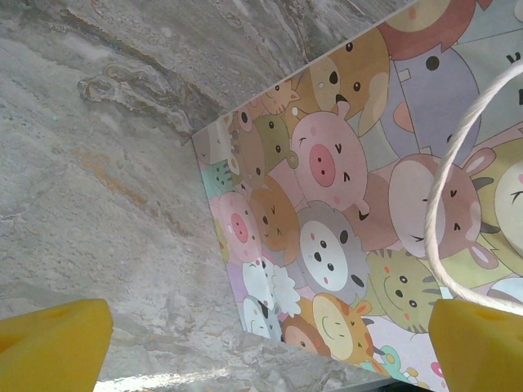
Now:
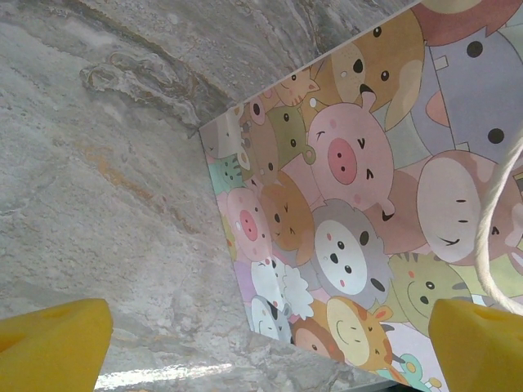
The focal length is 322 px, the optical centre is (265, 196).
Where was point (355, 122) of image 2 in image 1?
[332, 128]
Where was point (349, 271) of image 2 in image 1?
[331, 269]
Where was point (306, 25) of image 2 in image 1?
[295, 36]
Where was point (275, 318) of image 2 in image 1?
[266, 316]
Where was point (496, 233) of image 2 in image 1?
[457, 228]
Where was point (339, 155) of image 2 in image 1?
[319, 160]
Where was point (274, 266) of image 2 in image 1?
[263, 267]
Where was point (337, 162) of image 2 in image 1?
[317, 166]
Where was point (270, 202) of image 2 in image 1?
[259, 205]
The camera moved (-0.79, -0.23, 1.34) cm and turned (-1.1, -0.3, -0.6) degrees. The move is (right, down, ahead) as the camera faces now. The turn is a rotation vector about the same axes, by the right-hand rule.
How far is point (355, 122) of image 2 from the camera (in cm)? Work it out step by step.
Same point in image 1: (332, 128)
Lens distortion: small
Corrected for the turn = (332, 128) rotated by (1.1, 0.3, 0.6) degrees = (335, 122)
Disparity in x = 335 − 355 = -20 px
Pixels from centre = 335 − 265 = 70 px
Depth = (focal length × move right − pixels from centre × move ahead) / disparity = (322 × (-0.79) − 70 × 1.34) / (-20) = (-254.38 − 93.8) / (-20) = -348.18 / (-20) = 17.4 cm
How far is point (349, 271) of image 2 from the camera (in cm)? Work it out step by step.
Same point in image 1: (331, 269)
Lens distortion: small
Corrected for the turn = (331, 269) rotated by (1.1, 0.3, 0.6) degrees = (332, 263)
Disparity in x = 332 − 349 = -17 px
Pixels from centre = 332 − 265 = 67 px
Depth = (focal length × move right − pixels from centre × move ahead) / disparity = (322 × (-0.79) − 67 × 1.34) / (-17) = (-254.38 − 89.78) / (-17) = -344.16 / (-17) = 20.2 cm
